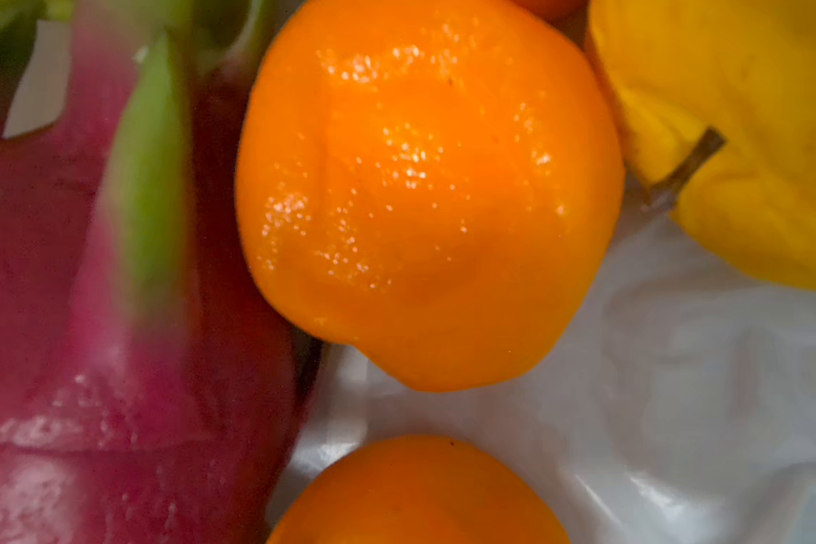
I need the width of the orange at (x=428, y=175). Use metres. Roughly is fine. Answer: 0.07
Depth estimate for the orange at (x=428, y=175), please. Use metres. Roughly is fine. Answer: 0.08
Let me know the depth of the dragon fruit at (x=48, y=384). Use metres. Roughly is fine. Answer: 0.07
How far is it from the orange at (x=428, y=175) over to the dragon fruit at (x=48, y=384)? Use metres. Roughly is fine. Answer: 0.06
